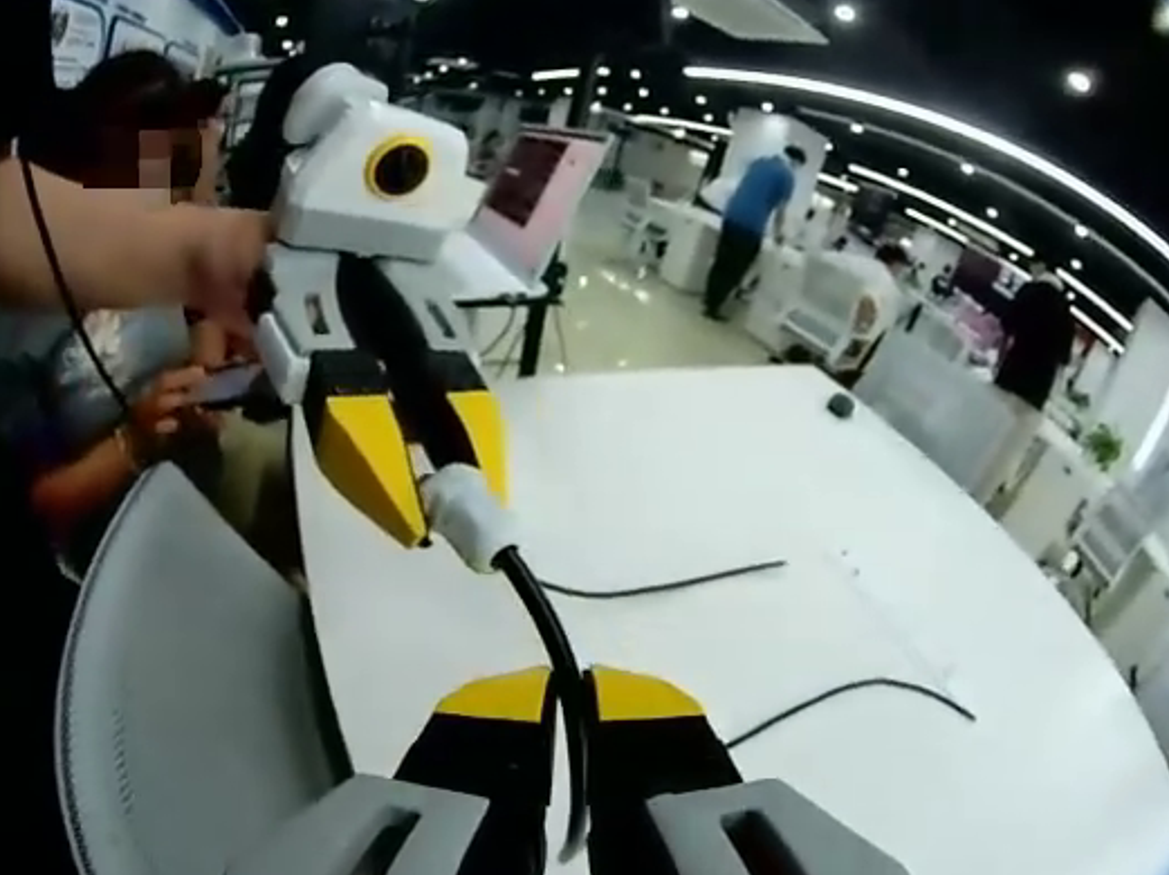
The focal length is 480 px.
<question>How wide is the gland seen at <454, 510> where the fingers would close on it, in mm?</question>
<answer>18 millimeters.</answer>
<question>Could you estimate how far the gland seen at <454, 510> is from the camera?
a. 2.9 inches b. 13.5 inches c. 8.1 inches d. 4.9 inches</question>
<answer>d</answer>
